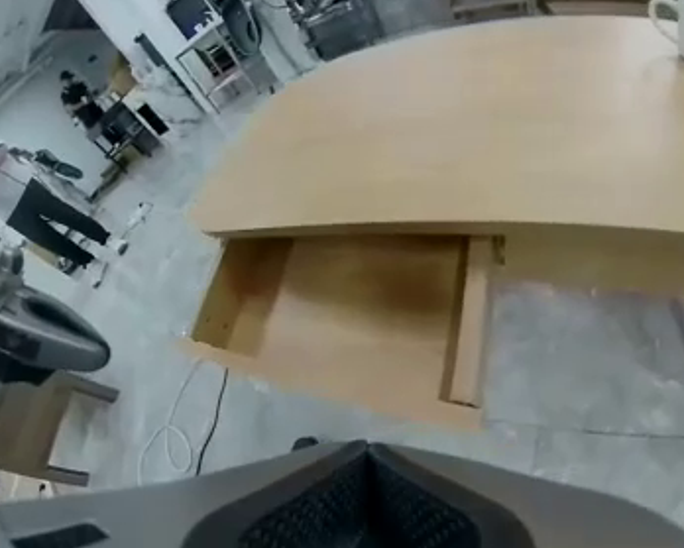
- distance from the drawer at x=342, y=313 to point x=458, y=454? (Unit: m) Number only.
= 0.408
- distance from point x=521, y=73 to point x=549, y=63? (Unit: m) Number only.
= 0.046
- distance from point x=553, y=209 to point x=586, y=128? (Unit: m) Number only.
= 0.110
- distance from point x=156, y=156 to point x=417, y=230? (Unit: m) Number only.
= 4.361
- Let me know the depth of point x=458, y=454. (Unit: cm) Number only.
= 49.0
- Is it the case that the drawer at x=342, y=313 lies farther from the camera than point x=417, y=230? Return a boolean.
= true
